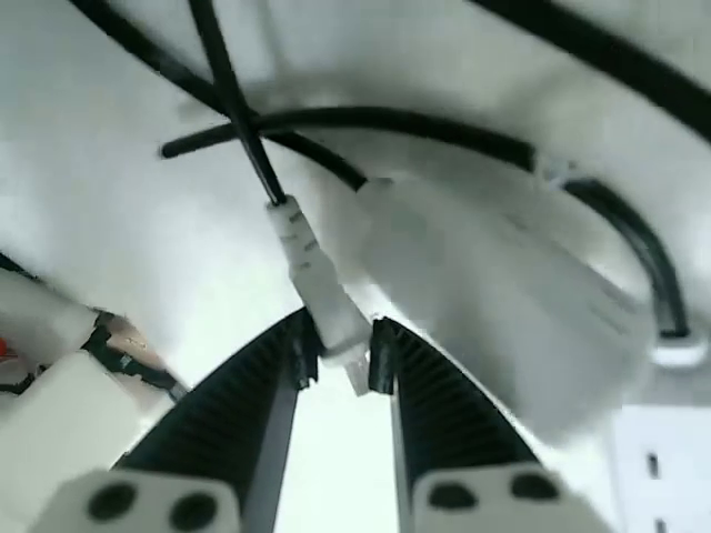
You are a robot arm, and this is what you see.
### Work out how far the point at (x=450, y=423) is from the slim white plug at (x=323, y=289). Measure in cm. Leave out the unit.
4.5

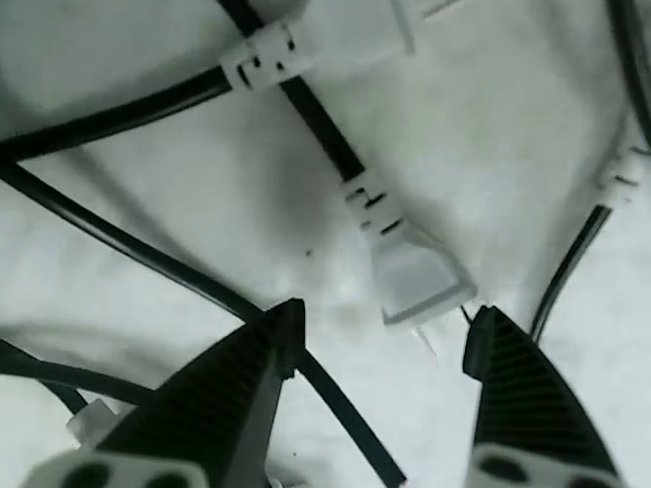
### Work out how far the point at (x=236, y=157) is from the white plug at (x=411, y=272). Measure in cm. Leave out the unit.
5.0

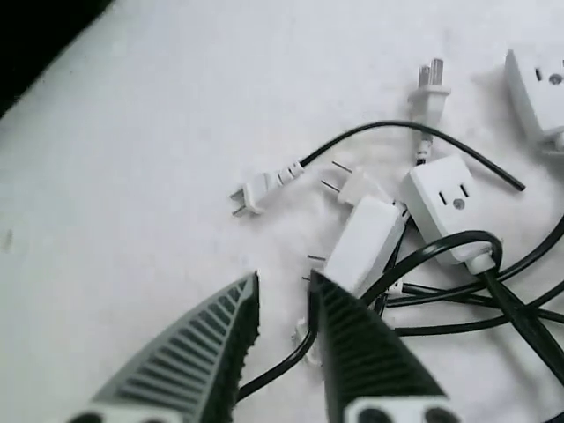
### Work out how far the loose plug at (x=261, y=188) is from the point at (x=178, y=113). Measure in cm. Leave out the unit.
10.2

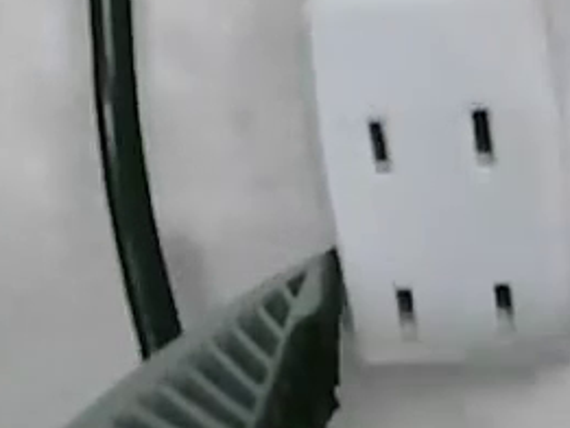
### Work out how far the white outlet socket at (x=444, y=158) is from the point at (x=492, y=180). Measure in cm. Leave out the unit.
0.7

